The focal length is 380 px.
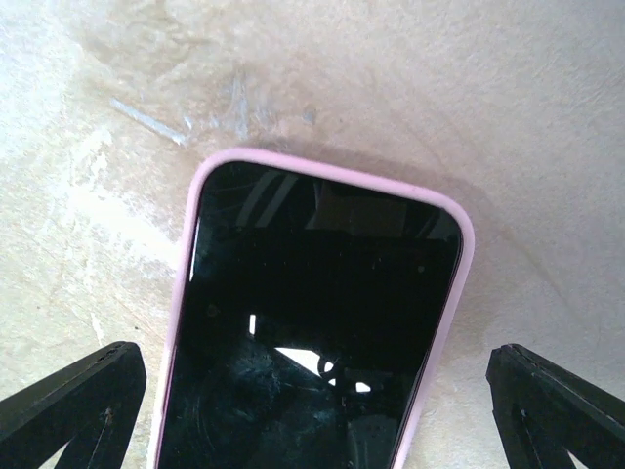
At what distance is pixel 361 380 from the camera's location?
112 mm

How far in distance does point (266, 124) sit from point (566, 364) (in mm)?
112

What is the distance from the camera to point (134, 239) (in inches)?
4.66

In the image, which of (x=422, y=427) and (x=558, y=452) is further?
(x=422, y=427)

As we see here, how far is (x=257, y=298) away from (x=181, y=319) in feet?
0.08

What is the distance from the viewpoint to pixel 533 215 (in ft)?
0.34

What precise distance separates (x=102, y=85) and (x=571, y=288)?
0.15m

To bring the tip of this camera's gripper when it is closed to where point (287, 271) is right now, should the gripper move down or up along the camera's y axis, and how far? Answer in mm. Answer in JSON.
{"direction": "up", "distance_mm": 23}

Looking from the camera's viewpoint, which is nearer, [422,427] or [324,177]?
[324,177]

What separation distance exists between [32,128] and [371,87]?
10.2cm

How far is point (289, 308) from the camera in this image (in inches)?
4.30

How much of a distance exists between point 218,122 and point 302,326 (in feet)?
0.21

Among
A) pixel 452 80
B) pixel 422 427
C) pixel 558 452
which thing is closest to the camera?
pixel 558 452

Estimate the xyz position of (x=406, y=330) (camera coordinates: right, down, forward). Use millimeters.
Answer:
(26, 28, 107)

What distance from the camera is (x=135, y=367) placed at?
0.308 ft

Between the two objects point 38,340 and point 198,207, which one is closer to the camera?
point 198,207

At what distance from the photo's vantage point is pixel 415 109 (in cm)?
10.2

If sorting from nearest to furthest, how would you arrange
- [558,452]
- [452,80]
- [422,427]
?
1. [558,452]
2. [452,80]
3. [422,427]

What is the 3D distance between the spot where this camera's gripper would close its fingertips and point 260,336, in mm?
23

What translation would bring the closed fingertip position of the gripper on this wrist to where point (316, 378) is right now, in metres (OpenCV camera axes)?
(0.001, 0.010, 0.018)

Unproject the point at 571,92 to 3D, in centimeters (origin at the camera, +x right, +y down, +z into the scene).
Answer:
(6.6, -3.6, 9.7)

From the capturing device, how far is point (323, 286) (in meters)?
0.11

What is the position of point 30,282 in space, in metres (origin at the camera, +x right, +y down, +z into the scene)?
(-0.094, 0.017, 0.126)

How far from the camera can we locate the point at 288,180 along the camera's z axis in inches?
3.98

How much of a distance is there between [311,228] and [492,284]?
0.06 m

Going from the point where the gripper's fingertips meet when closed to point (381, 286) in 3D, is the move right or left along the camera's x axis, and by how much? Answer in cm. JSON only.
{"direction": "right", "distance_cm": 1.8}

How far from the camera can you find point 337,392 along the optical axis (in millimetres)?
114
